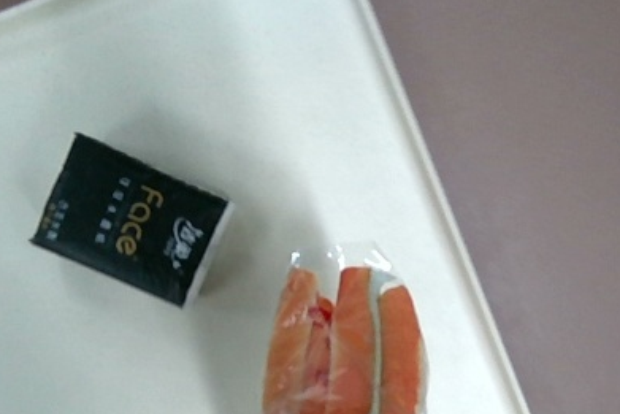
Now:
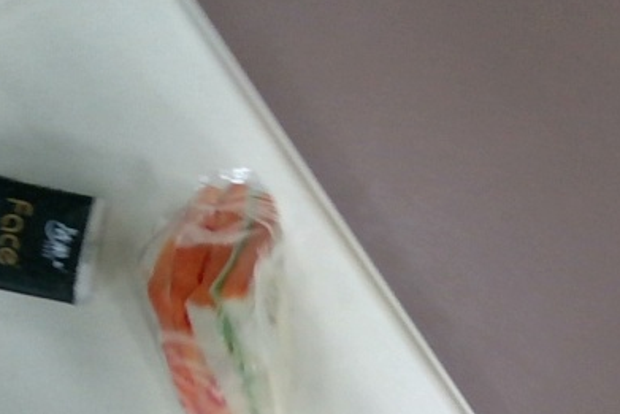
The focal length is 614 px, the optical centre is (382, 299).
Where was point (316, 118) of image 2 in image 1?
[469, 160]
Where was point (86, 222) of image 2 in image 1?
[215, 226]
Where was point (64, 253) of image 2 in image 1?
[185, 253]
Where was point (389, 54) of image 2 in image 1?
[560, 108]
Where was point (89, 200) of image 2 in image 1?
[222, 204]
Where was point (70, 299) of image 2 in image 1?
[180, 302]
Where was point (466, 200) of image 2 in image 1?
[607, 278]
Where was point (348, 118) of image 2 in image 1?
[502, 167]
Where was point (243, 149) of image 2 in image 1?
[387, 178]
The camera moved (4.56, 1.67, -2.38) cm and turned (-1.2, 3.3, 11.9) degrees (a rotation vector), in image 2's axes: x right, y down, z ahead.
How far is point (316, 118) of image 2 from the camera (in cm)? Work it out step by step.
In image 1: (469, 160)
Lens distortion: small
Corrected for the turn = (469, 160) rotated by (1.2, -3.3, -11.9) degrees = (402, 136)
Shift in x = 402 - 316 = 86 px
Pixels from centre = 402 - 382 = 20 px
Depth = (focal length · move right - pixels from centre · move ahead) / shift = (614 · 4.56 - 20 · (-2.38)) / 86 = (2799.84 - (-47.6)) / 86 = 2847.44 / 86 = 33.1 cm
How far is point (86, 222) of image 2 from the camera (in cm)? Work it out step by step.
In image 1: (215, 226)
Lens distortion: small
Corrected for the turn = (215, 226) rotated by (1.2, -3.3, -11.9) degrees = (163, 252)
Shift in x = 163 - 86 = 77 px
Pixels from centre = 163 - 382 = -219 px
Depth = (focal length · move right - pixels from centre · move ahead) / shift = (614 · 4.56 - (-219) · (-2.38)) / 77 = (2799.84 - 521.22) / 77 = 2278.62 / 77 = 29.6 cm
